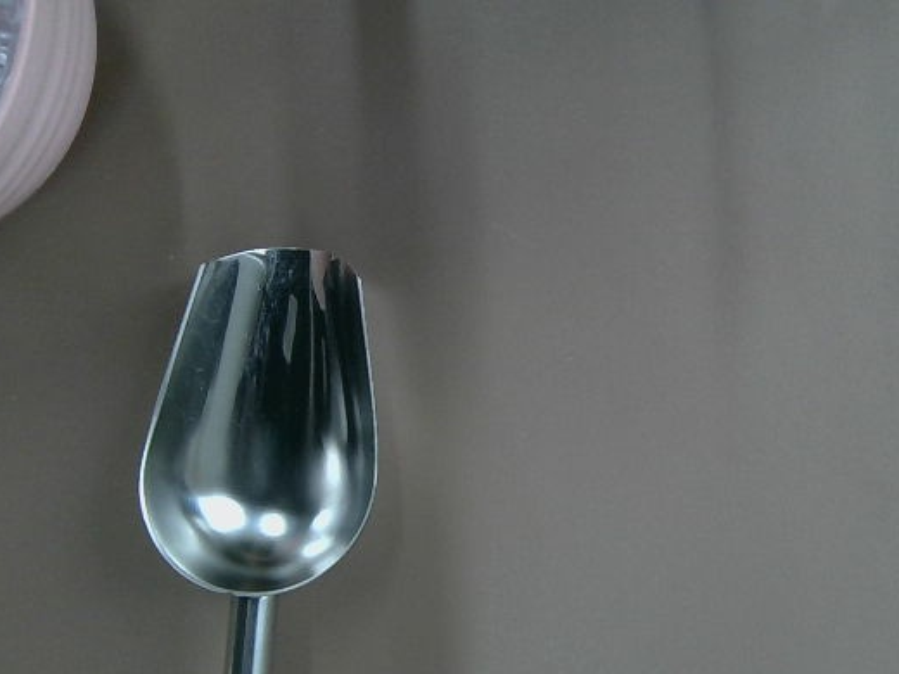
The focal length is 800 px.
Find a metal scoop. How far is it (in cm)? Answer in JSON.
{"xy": [258, 465], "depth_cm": 33.6}
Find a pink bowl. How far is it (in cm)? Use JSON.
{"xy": [47, 90], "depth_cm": 28.2}
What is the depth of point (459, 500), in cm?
36.9
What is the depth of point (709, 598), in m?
0.371
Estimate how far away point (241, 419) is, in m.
0.337
